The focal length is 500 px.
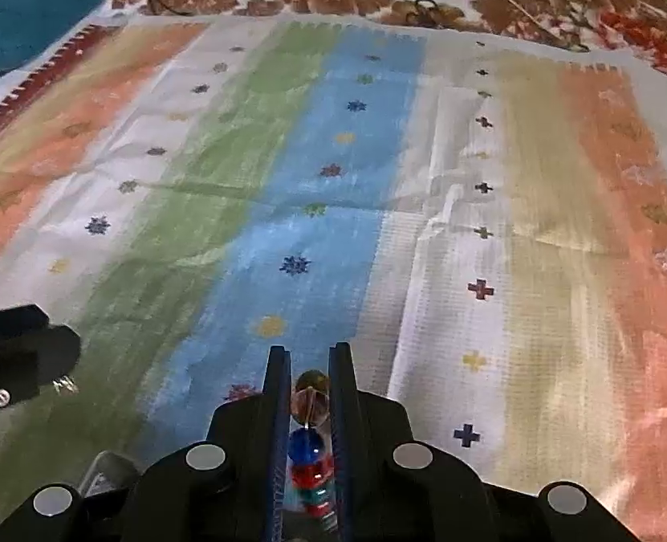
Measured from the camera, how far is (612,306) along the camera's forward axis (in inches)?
13.17

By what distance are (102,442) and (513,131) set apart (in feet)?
1.547

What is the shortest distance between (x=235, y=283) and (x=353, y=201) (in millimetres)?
125

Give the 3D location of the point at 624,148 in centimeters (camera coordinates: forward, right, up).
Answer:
(48.0, 33.3, 13.4)

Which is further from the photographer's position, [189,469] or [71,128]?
[71,128]

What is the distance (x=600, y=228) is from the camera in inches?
15.28

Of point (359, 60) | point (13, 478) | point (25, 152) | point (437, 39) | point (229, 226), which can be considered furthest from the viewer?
point (437, 39)

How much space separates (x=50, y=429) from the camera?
0.275 m

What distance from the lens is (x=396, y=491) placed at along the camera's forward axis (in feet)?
0.240

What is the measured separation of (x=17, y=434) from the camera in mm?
269

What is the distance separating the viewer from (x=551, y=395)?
0.292 meters

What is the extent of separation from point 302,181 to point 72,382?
26.1 centimetres

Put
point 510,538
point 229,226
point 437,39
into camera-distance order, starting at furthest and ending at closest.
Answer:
point 437,39 > point 229,226 > point 510,538

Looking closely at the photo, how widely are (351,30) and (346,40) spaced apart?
39 mm

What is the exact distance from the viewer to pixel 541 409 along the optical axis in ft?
0.943

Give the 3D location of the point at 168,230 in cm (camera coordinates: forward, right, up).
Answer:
(40.6, -14.2, 3.4)

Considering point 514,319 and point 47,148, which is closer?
point 514,319

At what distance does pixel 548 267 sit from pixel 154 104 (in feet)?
1.520

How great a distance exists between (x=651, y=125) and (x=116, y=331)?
0.627 metres

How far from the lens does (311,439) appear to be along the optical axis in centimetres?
11.8

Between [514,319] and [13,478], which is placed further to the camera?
[514,319]

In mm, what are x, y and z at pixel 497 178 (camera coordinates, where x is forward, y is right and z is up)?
(433, 151, 84)

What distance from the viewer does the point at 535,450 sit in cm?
27.0
